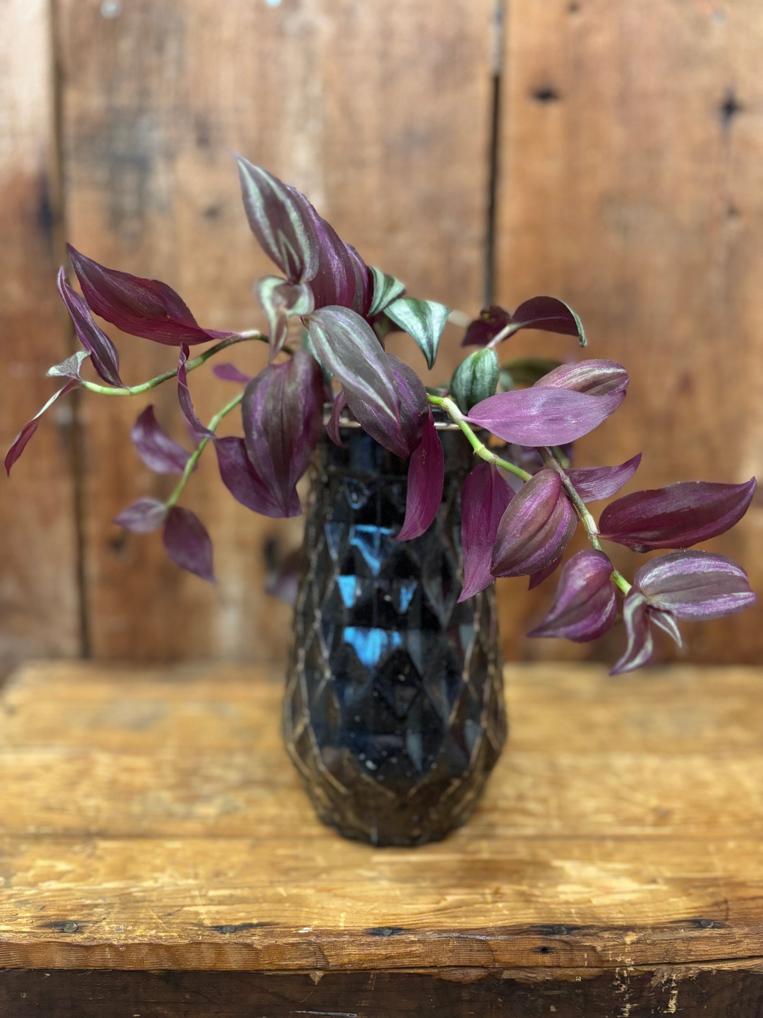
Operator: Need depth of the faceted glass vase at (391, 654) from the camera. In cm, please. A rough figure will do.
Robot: About 45 cm from the camera.
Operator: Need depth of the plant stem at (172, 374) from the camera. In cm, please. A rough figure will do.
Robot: About 40 cm from the camera.
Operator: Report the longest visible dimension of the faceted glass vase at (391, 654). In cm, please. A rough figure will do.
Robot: Estimated 17 cm.
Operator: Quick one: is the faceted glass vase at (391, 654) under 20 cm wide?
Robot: Yep
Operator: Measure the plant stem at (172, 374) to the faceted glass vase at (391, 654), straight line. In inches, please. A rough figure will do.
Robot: My estimate is 6 in.
